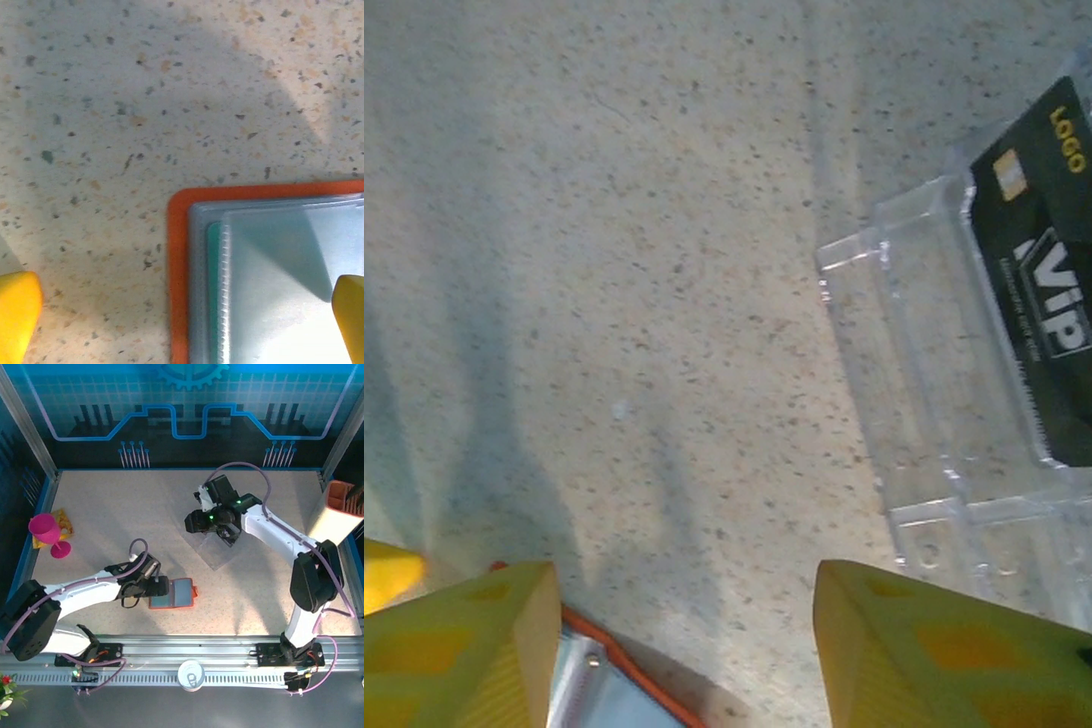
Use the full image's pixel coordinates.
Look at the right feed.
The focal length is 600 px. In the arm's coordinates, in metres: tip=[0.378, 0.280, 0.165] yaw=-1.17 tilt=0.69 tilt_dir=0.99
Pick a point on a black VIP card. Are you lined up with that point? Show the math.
Black VIP card: at (1070, 288)
Spot straight below the gripper: (848, 491)
Offset right in the image ≈ 0.067 m
Offset up in the image ≈ 0.058 m
Image right, in the arm's axes = (cos(yaw), sin(yaw)) = (cos(-1.17), sin(-1.17)) = (0.390, -0.921)
Image up, in the arm's axes = (-sin(yaw), cos(yaw)) = (0.921, 0.390)
Move = offset right * image right + offset up * image up = 0.067 * (0.390, -0.921) + 0.058 * (0.921, 0.390) = (0.080, -0.039) m
Target = tip + move = (0.378, 0.280) + (0.080, -0.039) = (0.458, 0.241) m
Length of the move = sqrt(0.080^2 + (-0.039)^2) = 0.089 m
Lined up (within 0.02 m)? 0.089 >= 0.02, so no
